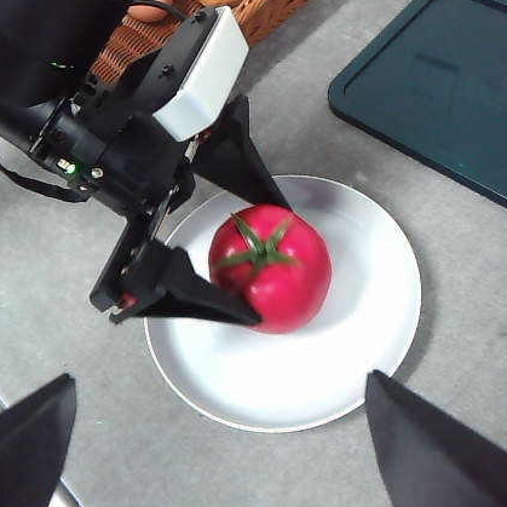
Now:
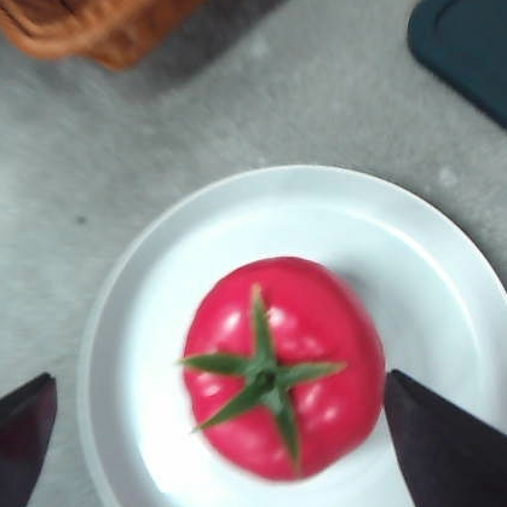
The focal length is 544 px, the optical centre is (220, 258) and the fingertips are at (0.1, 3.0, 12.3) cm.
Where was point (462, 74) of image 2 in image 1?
[363, 118]
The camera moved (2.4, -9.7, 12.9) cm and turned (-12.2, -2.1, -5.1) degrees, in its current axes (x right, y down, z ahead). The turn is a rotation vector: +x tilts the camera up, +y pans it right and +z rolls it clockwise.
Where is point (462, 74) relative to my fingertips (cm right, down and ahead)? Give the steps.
In image 1: (363, 118)
Lens distortion: small
Without the rotation = (363, 118) rotated by (12.2, 2.1, 5.1) degrees = (416, -1)
Disparity in y = -1 - 74 = -75 px
Pixels from centre = -1 - 258 = -259 px
Depth = (focal length × move down - pixels from centre × move ahead) / disparity = (544 × (-9.7) - (-259) × 12.9) / (-75) = (-5276.8 - (-3341.1)) / (-75) = -1935.7 / (-75) = 25.8 cm
Right of the camera = (x - centre x) × depth / focal length = (462 - 220) × 25.8 / 544 = 11.5 cm
Down from the camera = (y - centre y) × depth / focal length = (74 - 258) × 25.8 / 544 = -8.7 cm
Offset = (right, down, depth) - fingertips = (11.5, -8.7, 25.8) - (0.1, 3.0, 12.3) = (11.4, -11.7, 13.5) cm
Would the fingertips close on that exact spot? no
